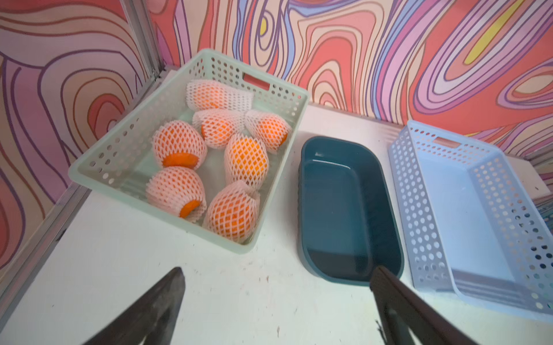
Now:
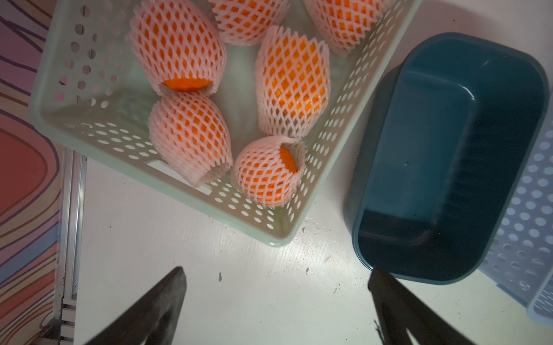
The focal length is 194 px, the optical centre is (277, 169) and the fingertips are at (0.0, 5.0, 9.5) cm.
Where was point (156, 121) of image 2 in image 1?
[157, 175]
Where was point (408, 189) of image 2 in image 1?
[340, 230]
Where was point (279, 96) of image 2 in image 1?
[239, 163]
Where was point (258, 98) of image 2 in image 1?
[225, 168]
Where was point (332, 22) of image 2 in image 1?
[264, 135]
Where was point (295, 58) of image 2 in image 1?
[246, 145]
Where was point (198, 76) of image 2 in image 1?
[191, 152]
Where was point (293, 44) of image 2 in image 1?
[245, 140]
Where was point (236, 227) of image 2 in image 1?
[210, 238]
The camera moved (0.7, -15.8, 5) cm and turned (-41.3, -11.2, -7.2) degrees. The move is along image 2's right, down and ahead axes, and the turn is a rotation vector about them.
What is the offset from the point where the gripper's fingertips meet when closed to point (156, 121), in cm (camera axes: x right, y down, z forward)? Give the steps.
Match in image 1: (157, 175)
Lens distortion: small
Without the rotation = (157, 175) rotated by (41.3, 11.2, 7.2) degrees = (188, 0)
Parallax in y = 0 − 121 = -121 px
Pixels from centre = 0 − 169 = -169 px
Depth = (focal length × move down − pixels from centre × move ahead) ÷ parallax = (194 × (-15.8) − (-169) × 5) ÷ (-121) = (-3065.2 − (-845)) ÷ (-121) = -2220.2 ÷ (-121) = 18.3 cm
Right of the camera ≈ -11.5 cm
Down from the camera ≈ -4.3 cm
Offset = (right, down, depth) − fingertips = (-11.5, -4.3, 18.3) − (0.0, 5.0, 9.5) = (-11.5, -9.3, 8.8) cm
Is that point where the fingertips would close? no
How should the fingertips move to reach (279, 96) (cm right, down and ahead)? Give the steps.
Match in image 1: (239, 163)
Lens distortion: small
Without the rotation = (239, 163) rotated by (41.3, 11.2, 7.2) degrees = (285, -15)
Parallax in y = -15 − 96 = -111 px
Pixels from centre = -15 − 169 = -184 px
Depth = (focal length × move down − pixels from centre × move ahead) ÷ parallax = (194 × (-15.8) − (-184) × 5) ÷ (-111) = (-3065.2 − (-920)) ÷ (-111) = -2145.2 ÷ (-111) = 19.3 cm
Right of the camera ≈ 0.3 cm
Down from the camera ≈ -6.8 cm
Offset = (right, down, depth) − fingertips = (0.3, -6.8, 19.3) − (0.0, 5.0, 9.5) = (0.3, -11.8, 9.8) cm
Is that point where the fingertips would close? no
